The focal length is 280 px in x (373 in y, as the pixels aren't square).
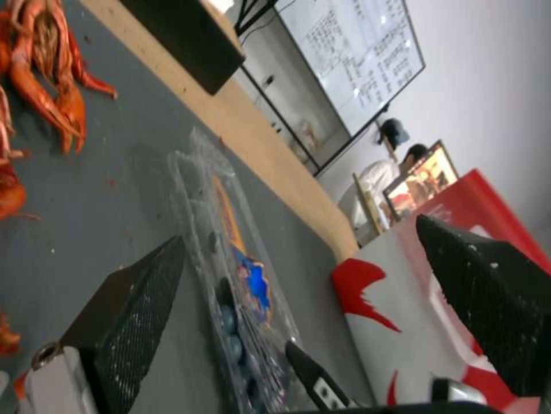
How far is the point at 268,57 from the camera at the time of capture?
101.73 inches

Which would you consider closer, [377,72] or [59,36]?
[59,36]

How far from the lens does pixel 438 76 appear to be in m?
2.86

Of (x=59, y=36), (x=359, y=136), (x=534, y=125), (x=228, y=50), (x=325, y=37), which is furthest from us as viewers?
(x=534, y=125)

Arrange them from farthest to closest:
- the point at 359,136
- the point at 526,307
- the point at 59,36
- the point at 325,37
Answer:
the point at 359,136 → the point at 325,37 → the point at 59,36 → the point at 526,307

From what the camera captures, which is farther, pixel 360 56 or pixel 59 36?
pixel 360 56

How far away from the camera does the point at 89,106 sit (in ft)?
0.81

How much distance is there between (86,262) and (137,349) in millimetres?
135

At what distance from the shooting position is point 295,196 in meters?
0.62

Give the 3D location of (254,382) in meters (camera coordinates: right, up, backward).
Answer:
(-0.016, -0.102, -0.220)

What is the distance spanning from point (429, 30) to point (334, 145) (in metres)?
1.20

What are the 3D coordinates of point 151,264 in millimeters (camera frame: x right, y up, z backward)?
(-41, -14, -94)

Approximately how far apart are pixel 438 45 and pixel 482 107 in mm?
987

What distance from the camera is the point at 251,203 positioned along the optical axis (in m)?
0.42

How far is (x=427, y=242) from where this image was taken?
11.0 cm

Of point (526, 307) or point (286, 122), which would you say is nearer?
point (526, 307)

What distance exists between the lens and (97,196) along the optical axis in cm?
21.4

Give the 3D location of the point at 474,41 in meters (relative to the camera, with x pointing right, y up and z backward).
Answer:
(1.983, 1.252, -2.733)

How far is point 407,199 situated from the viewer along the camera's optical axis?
58.37 inches

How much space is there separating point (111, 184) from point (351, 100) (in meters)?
2.78

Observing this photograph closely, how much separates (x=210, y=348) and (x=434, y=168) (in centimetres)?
149.7

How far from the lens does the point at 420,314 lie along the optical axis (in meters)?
0.44

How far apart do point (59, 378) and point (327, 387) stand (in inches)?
8.07
